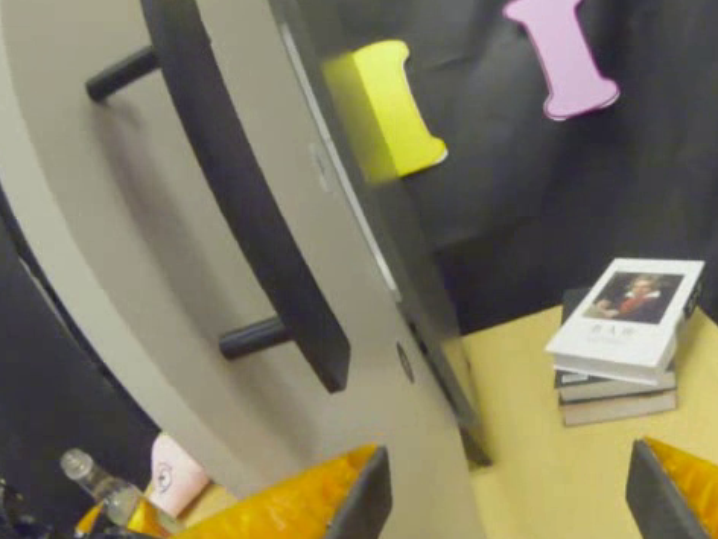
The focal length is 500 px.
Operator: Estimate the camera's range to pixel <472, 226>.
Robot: The depth is 88.0 cm.
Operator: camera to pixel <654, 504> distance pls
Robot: I'd say 9.8 cm.
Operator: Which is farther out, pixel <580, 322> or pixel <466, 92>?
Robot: That would be pixel <466, 92>.
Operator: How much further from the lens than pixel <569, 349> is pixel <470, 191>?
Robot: Around 26.8 cm, I think.
